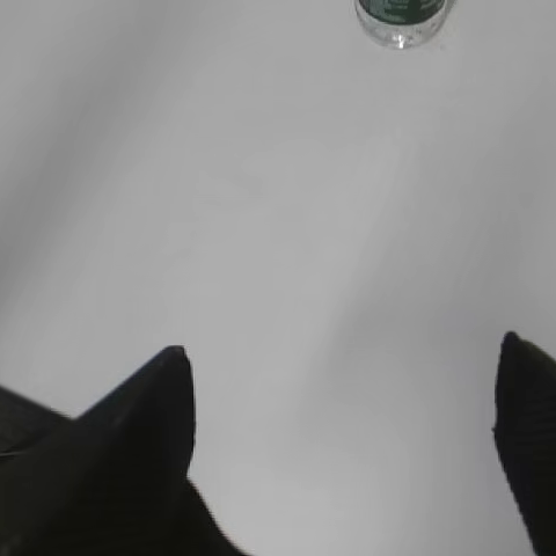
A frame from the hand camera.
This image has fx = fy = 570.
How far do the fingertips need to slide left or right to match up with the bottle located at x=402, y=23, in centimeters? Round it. The off-center distance of the bottle located at x=402, y=23 from the gripper centerline is 4 centimeters to the right.
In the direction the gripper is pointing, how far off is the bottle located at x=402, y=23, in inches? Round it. Looking down the gripper's axis, the fingertips are behind the bottle located at x=402, y=23 by 12 inches.
